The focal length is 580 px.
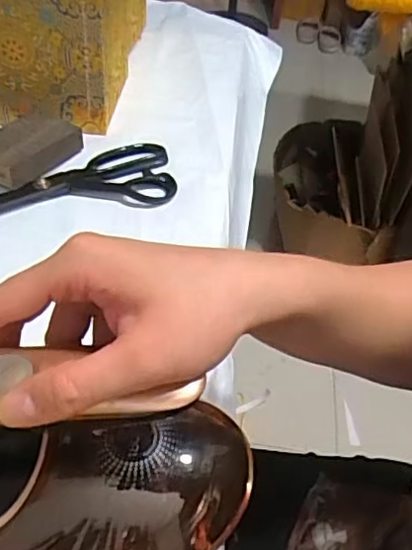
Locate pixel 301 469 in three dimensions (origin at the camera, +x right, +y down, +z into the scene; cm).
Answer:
(8.5, 17.0, 53.9)

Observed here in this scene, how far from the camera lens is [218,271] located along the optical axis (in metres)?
0.264

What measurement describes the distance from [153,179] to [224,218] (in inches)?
3.18

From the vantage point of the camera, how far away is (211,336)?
0.817 feet

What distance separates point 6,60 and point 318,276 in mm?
436

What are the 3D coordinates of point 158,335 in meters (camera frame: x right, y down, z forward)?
(-0.019, 0.024, 0.238)

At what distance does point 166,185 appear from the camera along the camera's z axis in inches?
22.45

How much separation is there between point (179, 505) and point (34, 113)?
0.458 metres

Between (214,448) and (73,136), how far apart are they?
367 mm

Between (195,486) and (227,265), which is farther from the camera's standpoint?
(195,486)

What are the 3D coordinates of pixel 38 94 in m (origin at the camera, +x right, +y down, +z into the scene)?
(-0.179, -0.192, 0.603)

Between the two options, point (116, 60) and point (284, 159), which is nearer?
point (116, 60)

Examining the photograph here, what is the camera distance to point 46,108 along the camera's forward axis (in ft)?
2.019

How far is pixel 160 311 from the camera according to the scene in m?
0.242

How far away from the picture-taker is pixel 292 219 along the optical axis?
1.356 m

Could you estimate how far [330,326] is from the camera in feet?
1.017

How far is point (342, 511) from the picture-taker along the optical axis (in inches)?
18.19

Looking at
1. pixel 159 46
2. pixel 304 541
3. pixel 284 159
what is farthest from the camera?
pixel 284 159

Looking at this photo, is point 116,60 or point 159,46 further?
point 159,46

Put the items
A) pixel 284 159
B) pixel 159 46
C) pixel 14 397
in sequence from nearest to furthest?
pixel 14 397
pixel 159 46
pixel 284 159

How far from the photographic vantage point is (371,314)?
12.80 inches

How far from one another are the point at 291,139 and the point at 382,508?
120.4cm

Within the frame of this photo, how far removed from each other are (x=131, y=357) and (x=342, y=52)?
266.6 centimetres
